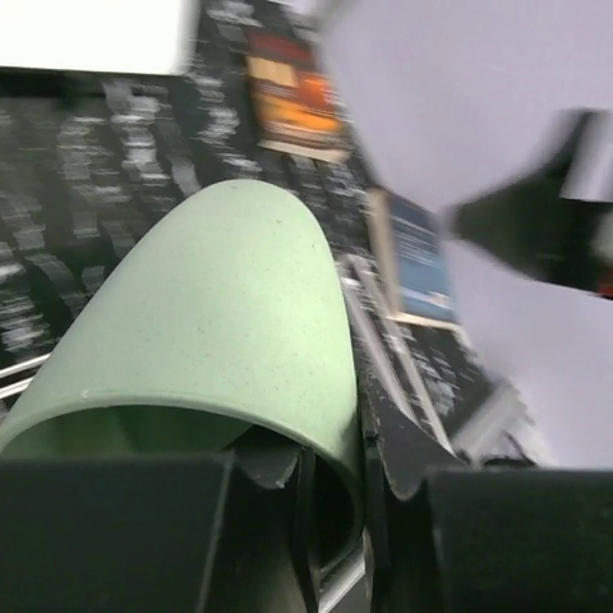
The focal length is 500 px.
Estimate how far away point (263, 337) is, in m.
0.098
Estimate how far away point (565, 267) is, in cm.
27.5
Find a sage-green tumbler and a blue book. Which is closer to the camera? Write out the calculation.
Sage-green tumbler: at (215, 335), depth ≈ 9.3 cm
Blue book: at (405, 236), depth ≈ 77.7 cm
Comparison: 9.3 < 77.7
Closer to the camera: sage-green tumbler
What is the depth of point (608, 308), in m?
0.746
